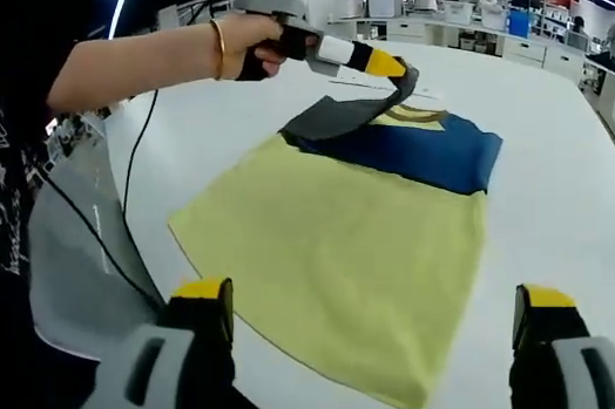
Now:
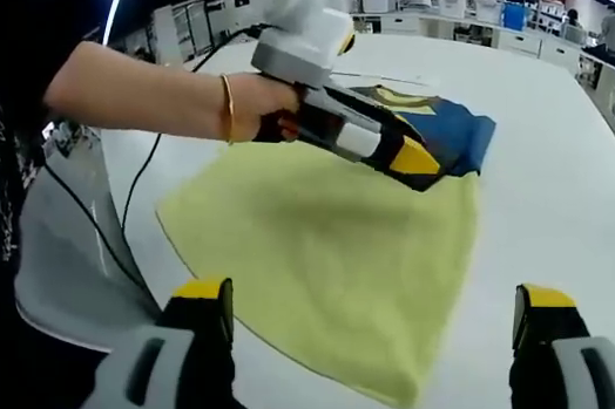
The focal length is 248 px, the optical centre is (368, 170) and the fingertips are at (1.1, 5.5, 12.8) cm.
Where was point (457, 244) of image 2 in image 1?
[463, 259]
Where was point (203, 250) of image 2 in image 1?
[216, 258]
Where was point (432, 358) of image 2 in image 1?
[441, 365]
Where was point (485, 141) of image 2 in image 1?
[492, 158]
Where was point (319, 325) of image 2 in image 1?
[331, 332]
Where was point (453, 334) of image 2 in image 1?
[461, 343]
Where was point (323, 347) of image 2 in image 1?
[334, 353]
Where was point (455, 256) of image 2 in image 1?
[463, 269]
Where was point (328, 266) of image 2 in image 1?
[339, 276]
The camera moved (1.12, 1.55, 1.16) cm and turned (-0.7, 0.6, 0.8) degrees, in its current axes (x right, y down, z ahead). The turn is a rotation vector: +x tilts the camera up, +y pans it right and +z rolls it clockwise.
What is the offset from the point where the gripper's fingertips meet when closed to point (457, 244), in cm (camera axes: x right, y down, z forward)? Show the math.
In image 1: (463, 259)
Lens distortion: too large to triangulate
Depth by eye: about 20.4 cm
Right of the camera: about 7.9 cm
Down from the camera: about 6.6 cm
Offset = (right, down, depth) - fingertips = (7.9, 6.6, 20.4) - (1.1, 5.5, 12.8) = (6.8, 1.1, 7.6) cm
Between the fingers? no
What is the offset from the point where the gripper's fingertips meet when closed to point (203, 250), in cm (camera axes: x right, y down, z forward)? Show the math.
In image 1: (216, 258)
Lens distortion: too large to triangulate
Depth by eye: about 20.7 cm
Right of the camera: about -17.2 cm
Down from the camera: about 8.4 cm
Offset = (right, down, depth) - fingertips = (-17.2, 8.4, 20.7) - (1.1, 5.5, 12.8) = (-18.3, 2.9, 7.9) cm
Between the fingers? no
